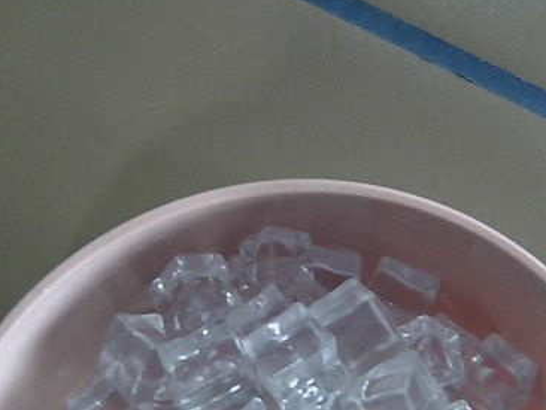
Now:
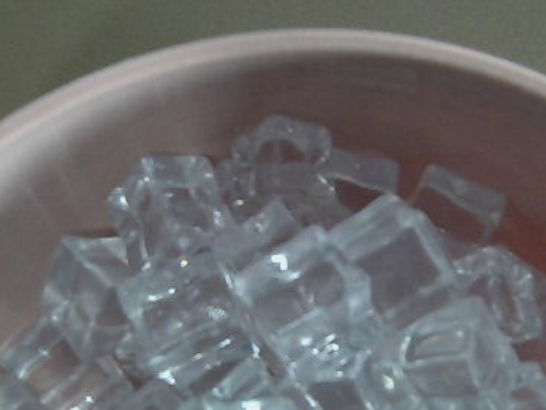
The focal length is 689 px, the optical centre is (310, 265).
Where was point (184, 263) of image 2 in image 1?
[205, 331]
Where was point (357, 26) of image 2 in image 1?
[332, 151]
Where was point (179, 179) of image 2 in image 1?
[202, 270]
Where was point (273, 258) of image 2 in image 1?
[270, 326]
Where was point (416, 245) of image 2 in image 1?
[371, 314]
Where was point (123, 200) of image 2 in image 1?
[160, 286]
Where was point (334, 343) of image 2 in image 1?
[314, 386]
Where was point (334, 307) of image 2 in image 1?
[312, 358]
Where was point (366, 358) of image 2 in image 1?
[336, 396]
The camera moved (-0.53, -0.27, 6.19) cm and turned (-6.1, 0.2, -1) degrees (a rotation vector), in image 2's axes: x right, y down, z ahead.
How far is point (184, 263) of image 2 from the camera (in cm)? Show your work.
Match in image 1: (205, 331)
Lens distortion: small
Corrected for the turn = (205, 331) rotated by (6.1, -0.2, 1) degrees = (203, 256)
Disparity in x = 203 − 184 = 19 px
Pixels from centre = 203 − 310 = -107 px
Depth = (focal length × move right − pixels from centre × move ahead) / disparity = (689 × (-0.53) − (-107) × 6.19) / 19 = (-365.17 − (-662.33)) / 19 = 297.16 / 19 = 15.6 cm
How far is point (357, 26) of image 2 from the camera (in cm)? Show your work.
Match in image 1: (332, 151)
Lens distortion: small
Corrected for the turn = (332, 151) rotated by (6.1, -0.2, 1) degrees = (333, 74)
Disparity in y = 74 − 26 = 48 px
Pixels from centre = 74 − 265 = -191 px
Depth = (focal length × move down − pixels from centre × move ahead) / disparity = (689 × (-0.27) − (-191) × 6.19) / 48 = (-186.03 − (-1182.29)) / 48 = 996.26 / 48 = 20.8 cm
